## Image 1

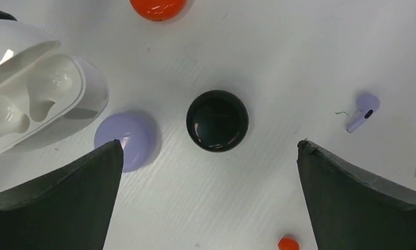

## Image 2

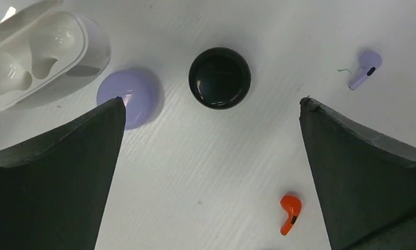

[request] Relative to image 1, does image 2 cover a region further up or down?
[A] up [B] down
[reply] B
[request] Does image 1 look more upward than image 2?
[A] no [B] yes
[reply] B
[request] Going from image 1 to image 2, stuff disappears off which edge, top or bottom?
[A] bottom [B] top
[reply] B
